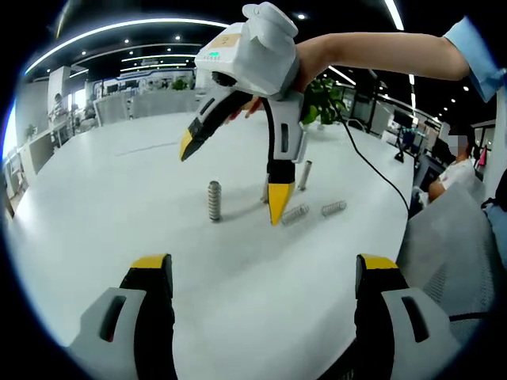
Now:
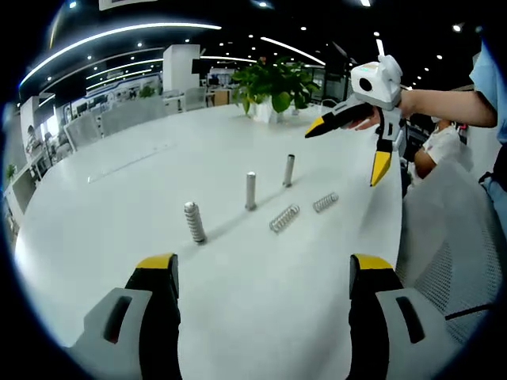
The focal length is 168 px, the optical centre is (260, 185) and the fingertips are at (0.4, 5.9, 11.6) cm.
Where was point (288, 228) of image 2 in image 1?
[296, 224]
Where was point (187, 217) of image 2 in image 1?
[209, 193]
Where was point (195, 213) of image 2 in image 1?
[217, 191]
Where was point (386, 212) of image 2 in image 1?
[388, 227]
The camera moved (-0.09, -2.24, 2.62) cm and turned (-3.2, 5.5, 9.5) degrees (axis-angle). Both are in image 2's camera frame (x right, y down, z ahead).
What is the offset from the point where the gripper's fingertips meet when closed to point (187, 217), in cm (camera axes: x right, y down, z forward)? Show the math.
In image 1: (209, 193)
Lens distortion: too large to triangulate
Depth by eye ≈ 16.0 cm
Right of the camera ≈ -7.6 cm
Down from the camera ≈ 3.3 cm
Offset = (right, down, depth) - fingertips = (-7.6, 3.3, 16.0) - (0.4, 5.9, 11.6) = (-8.0, -2.6, 4.4) cm
If I closed now, would that point be between the fingertips? no
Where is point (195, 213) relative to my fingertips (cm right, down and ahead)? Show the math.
In image 1: (217, 191)
Lens distortion: small
Corrected for the turn = (217, 191) rotated by (3.2, -5.5, -9.5) degrees = (200, 190)
Disparity in y = 190 - 213 = -23 px
Pixels from centre = 190 - 185 = 5 px
Depth = (focal length × move down - pixels from centre × move ahead) / disparity = (168 × (-2.24) - 5 × 2.62) / (-23) = (-376.32 - 13.1) / (-23) = -389.42 / (-23) = 16.9 cm
Right of the camera ≈ -7.0 cm
Down from the camera ≈ 3.0 cm
Offset = (right, down, depth) - fingertips = (-7.0, 3.0, 16.9) - (0.4, 5.9, 11.6) = (-7.4, -2.9, 5.3) cm
If I closed now, would that point be between the fingertips? no
